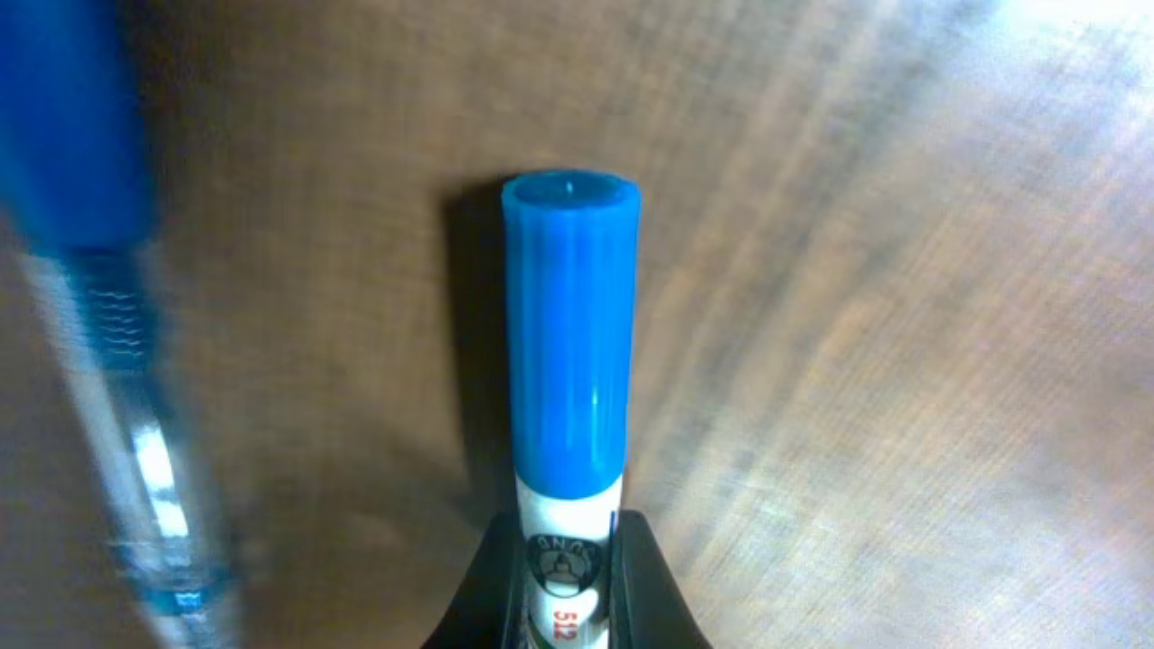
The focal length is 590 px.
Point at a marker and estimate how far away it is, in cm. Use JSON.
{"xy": [570, 208], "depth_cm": 5.9}
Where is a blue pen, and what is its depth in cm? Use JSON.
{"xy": [74, 168], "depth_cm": 5.5}
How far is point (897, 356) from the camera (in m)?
0.08
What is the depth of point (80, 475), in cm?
8.7
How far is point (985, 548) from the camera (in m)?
0.11
